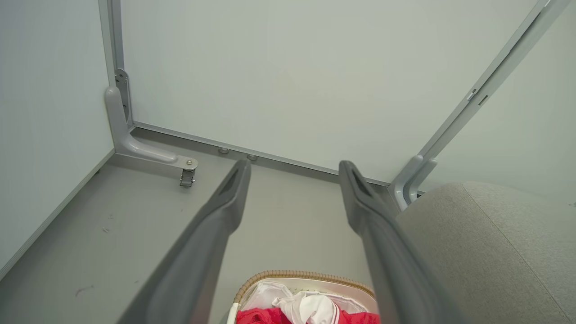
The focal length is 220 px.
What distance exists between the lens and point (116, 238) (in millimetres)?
516

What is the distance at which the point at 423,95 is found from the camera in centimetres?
66.8

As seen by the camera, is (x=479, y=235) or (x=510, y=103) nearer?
(x=479, y=235)

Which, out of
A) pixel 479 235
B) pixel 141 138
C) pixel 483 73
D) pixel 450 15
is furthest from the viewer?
pixel 141 138

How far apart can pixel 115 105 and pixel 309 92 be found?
1.686ft

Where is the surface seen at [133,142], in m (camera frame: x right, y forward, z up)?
(-0.437, 0.604, 0.079)

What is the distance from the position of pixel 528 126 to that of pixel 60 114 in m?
1.328

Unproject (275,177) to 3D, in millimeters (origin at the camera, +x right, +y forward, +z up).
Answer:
(-50, 857, -27)

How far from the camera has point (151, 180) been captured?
66.8 cm

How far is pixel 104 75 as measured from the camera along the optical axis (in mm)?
481

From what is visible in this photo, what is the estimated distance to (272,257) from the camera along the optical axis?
60.8 cm

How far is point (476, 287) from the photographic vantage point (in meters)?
0.411

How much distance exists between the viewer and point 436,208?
0.549m

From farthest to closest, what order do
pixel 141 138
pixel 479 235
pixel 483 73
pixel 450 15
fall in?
pixel 141 138 > pixel 483 73 > pixel 450 15 > pixel 479 235

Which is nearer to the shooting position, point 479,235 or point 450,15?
point 479,235

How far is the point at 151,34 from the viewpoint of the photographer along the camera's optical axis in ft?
1.808

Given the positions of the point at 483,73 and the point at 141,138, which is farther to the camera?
the point at 141,138

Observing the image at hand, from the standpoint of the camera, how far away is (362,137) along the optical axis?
2.490ft

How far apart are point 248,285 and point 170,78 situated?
0.596 meters

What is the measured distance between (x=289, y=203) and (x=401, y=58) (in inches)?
22.09

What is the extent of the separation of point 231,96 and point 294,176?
1.293ft

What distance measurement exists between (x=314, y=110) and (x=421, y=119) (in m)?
0.363

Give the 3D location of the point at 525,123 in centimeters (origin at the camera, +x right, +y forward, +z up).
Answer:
(83.1, 72.0, 16.6)
